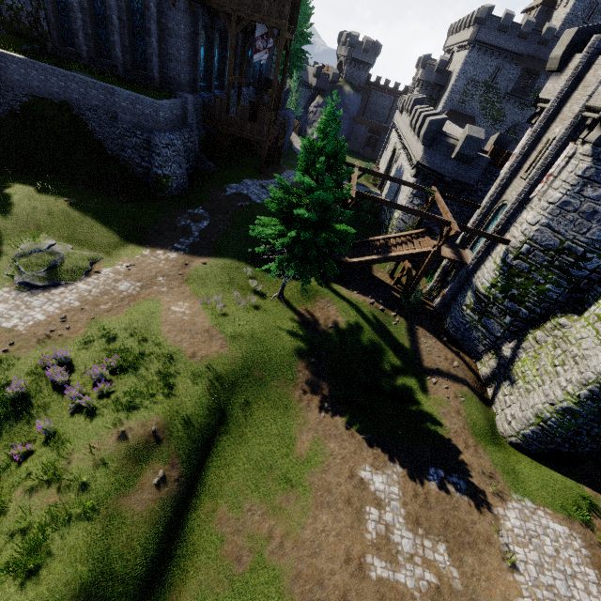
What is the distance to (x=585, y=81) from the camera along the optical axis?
15.4 metres

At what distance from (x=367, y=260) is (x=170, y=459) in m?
16.3

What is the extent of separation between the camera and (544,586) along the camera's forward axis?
1070cm

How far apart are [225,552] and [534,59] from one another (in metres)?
65.4

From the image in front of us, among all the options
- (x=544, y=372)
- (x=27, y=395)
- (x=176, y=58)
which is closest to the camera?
(x=27, y=395)

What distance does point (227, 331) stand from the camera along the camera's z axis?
15844 millimetres

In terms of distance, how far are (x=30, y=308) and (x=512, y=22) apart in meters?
63.9

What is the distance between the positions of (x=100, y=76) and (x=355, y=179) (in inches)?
789

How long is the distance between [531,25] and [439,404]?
55.5m

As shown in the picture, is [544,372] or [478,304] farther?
[478,304]

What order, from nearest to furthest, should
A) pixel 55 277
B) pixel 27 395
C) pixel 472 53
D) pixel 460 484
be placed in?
pixel 27 395 → pixel 460 484 → pixel 55 277 → pixel 472 53

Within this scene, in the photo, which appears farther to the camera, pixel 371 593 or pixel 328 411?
pixel 328 411

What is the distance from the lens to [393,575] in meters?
10.3

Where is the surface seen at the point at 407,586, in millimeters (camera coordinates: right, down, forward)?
(3600, 9657, 10148)

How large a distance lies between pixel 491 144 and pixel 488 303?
16551 millimetres

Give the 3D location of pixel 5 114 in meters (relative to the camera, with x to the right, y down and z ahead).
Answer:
(-23.03, -14.54, 23.44)

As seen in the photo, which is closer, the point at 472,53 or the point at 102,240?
the point at 102,240

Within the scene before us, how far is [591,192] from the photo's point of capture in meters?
14.0

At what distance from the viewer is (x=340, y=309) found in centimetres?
1948

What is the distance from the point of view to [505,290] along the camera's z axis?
17688mm

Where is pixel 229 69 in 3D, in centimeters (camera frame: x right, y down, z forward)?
(-583, -1903, 2470)

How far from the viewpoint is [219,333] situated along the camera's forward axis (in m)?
15.7

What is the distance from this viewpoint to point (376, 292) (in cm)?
2312
